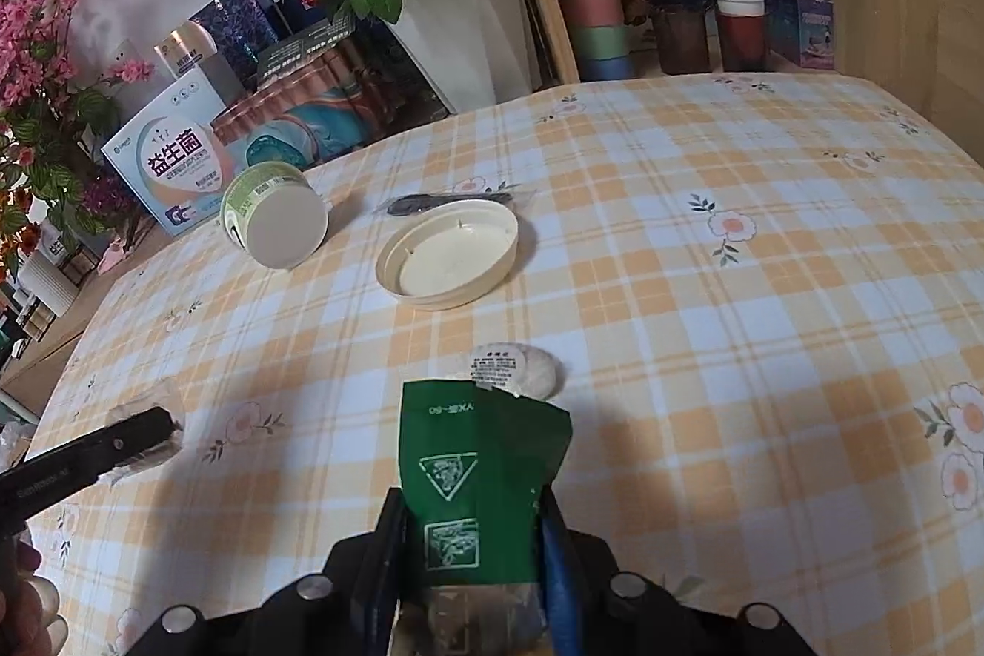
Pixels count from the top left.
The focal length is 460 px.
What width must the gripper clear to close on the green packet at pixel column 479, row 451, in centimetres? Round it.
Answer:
4 centimetres.
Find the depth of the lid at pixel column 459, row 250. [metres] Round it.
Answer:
0.28 metres.
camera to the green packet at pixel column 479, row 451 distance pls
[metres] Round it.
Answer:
0.11 metres.
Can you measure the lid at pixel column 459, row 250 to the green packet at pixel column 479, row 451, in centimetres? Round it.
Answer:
20 centimetres.
